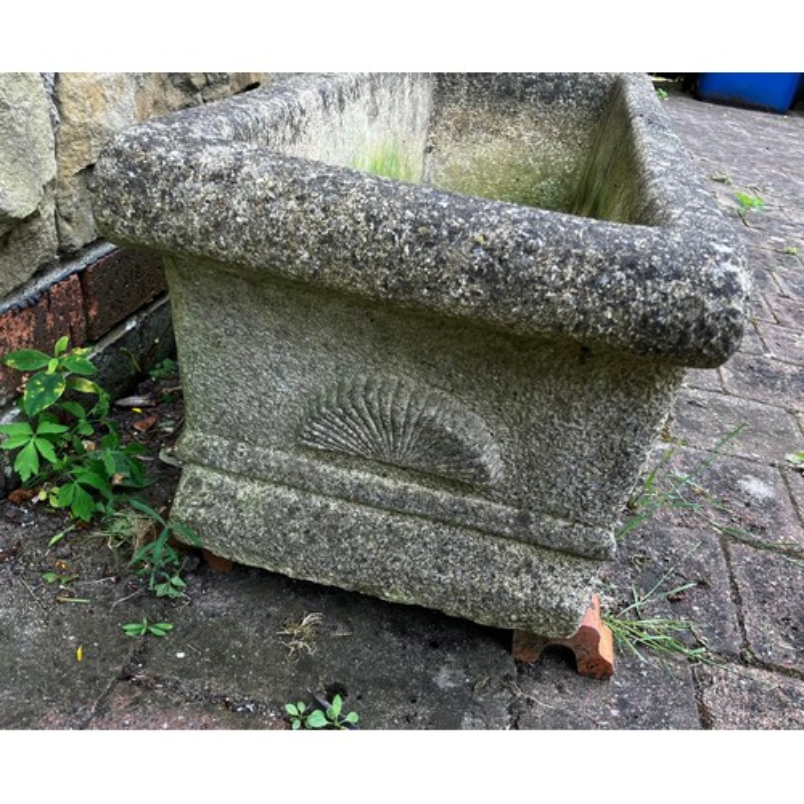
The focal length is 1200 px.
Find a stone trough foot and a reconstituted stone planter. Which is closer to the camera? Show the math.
Stone trough foot: at (579, 644), depth ≈ 81.9 cm
Reconstituted stone planter: at (428, 325), depth ≈ 73.3 cm
Comparison: 73.3 < 81.9
Answer: reconstituted stone planter
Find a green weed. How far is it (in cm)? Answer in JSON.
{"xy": [163, 555], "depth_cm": 86.3}
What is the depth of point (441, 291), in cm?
67.3
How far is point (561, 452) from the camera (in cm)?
75.4
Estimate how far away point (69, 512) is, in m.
0.897
